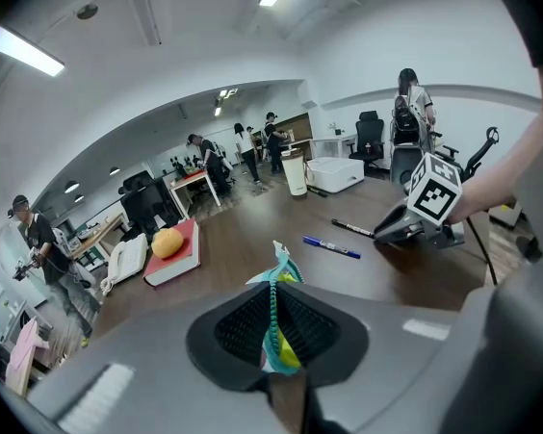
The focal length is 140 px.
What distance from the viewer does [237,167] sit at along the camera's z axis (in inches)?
208.76

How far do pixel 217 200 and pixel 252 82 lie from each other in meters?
2.46

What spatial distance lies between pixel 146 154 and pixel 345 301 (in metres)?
6.53

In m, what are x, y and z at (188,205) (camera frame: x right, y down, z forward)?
(-2.031, -0.273, 3.259)

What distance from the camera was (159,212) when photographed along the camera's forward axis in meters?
1.50

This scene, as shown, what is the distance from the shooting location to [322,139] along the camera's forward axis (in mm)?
2617

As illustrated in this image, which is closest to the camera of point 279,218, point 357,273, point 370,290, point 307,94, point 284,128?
point 370,290

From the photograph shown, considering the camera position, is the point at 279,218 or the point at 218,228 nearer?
the point at 279,218

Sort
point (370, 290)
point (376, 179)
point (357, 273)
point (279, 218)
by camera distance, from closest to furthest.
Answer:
point (370, 290) < point (357, 273) < point (279, 218) < point (376, 179)

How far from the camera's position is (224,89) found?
7.021ft

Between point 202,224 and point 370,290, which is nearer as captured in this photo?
point 370,290

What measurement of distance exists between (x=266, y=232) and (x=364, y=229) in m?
0.28

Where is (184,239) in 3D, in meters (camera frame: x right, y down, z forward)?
(-0.289, 0.075, 0.440)

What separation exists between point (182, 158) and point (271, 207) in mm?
5769

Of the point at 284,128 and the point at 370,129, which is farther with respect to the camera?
the point at 284,128

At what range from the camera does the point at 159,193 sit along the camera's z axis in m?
1.53

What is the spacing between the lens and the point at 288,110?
3.52 m

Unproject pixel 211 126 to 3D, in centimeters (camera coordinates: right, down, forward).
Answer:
(-233.1, -347.6, 479.6)

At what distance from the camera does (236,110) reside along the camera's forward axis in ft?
16.22

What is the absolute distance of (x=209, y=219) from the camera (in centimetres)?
63.9

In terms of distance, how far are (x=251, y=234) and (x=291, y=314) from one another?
0.37 metres

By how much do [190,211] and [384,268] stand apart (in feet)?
11.97

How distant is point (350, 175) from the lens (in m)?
0.53
